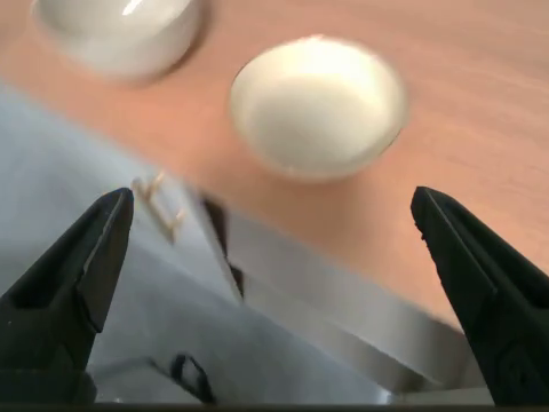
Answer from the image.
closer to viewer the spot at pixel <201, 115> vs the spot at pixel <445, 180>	spot at pixel <445, 180>
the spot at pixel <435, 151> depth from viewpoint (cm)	31.1
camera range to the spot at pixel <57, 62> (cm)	40.5
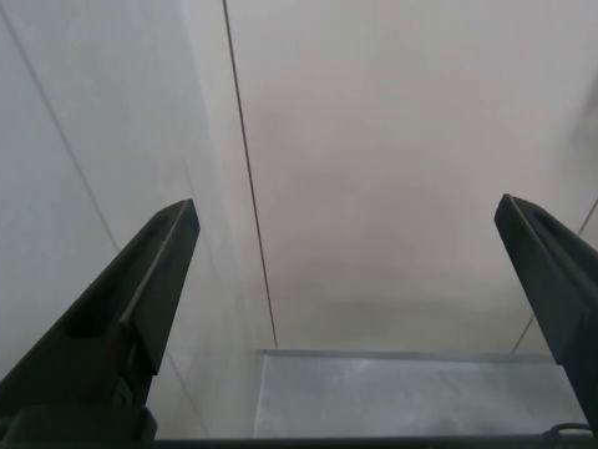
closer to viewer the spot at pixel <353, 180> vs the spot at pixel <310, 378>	spot at pixel <353, 180>
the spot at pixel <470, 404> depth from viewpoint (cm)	70.8
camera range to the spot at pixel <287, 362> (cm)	77.9
